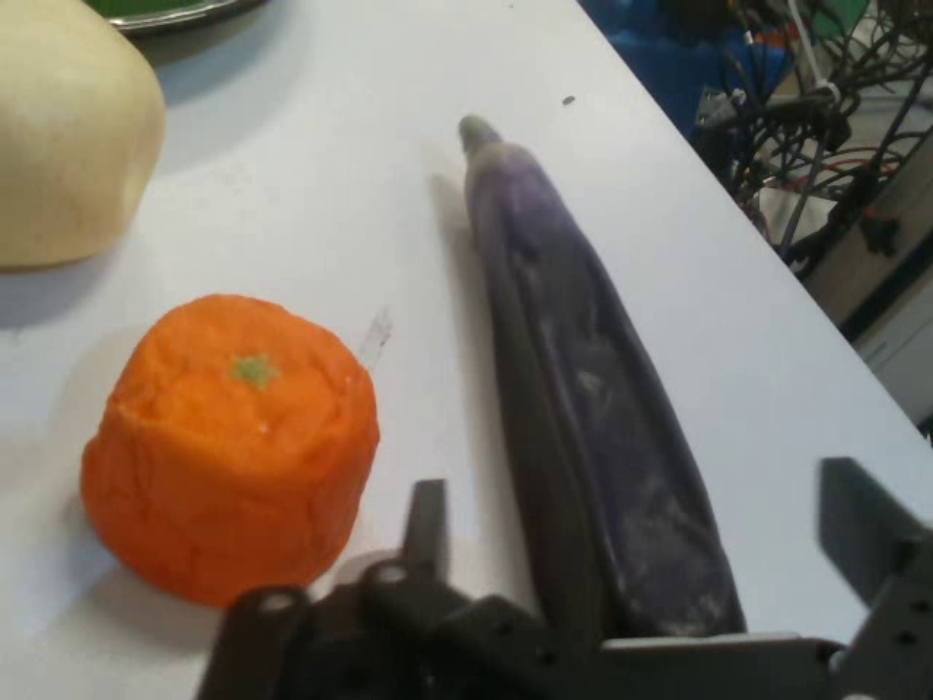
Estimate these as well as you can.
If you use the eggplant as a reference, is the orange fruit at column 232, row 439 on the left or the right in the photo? left
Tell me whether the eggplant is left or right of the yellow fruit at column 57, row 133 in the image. right
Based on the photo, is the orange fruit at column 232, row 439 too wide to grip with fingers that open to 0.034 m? yes
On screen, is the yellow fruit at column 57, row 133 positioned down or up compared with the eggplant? up
